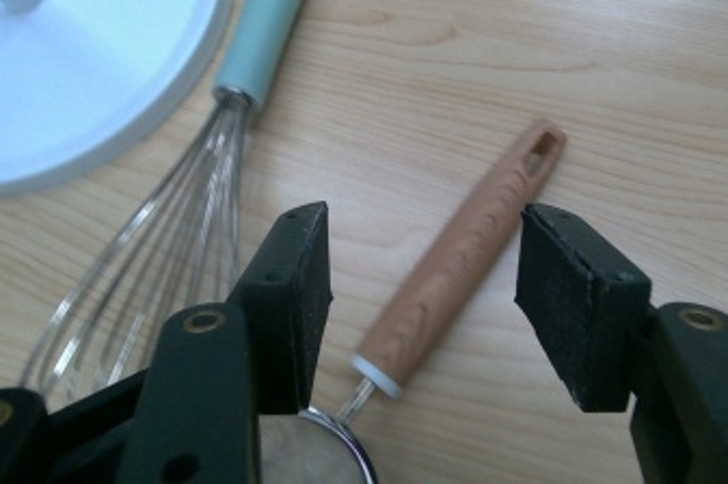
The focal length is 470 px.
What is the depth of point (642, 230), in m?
0.19
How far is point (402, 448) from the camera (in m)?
0.17
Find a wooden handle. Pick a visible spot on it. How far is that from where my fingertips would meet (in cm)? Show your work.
Where the fingertips would meet: pixel (435, 251), depth ≈ 11.2 cm
Wooden handle: pixel (472, 253), depth ≈ 17.1 cm
Ahead = object depth - fingertip depth = 17.1 - 11.2 = 5.9 cm
Right of the fingertips ≈ 1.8 cm
Down from the fingertips ≈ 0.4 cm
Total distance = sqrt(ahead^2 + right^2 + down^2) = sqrt(5.9^2 + 1.8^2 + 0.4^2) = 6.2 cm
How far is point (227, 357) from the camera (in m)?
0.06
